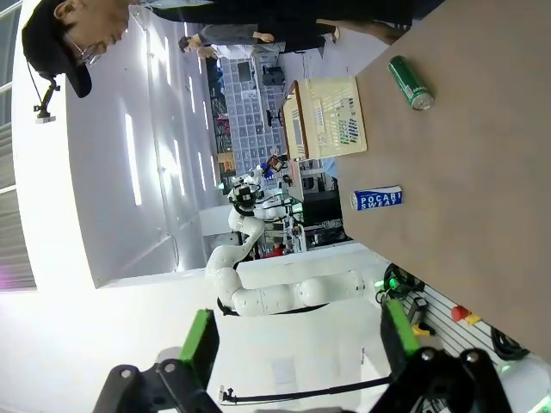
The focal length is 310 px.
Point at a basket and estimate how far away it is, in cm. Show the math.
Position in the image: (320, 109)
Edges: (317, 79), (328, 157)
Size in pixels = √((328 − 317)² + (157 − 79)²) = 79 px
True size ≈ 24.5 cm
Distance = focal length × true size ÷ size in pixels = 310 × 24.5 ÷ 79 = 96.1 cm
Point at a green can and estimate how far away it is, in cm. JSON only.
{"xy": [416, 92], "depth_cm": 53.1}
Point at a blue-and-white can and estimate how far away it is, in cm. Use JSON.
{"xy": [387, 195], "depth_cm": 76.1}
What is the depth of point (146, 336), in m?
2.067
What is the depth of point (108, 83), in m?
2.769
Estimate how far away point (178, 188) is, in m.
4.816
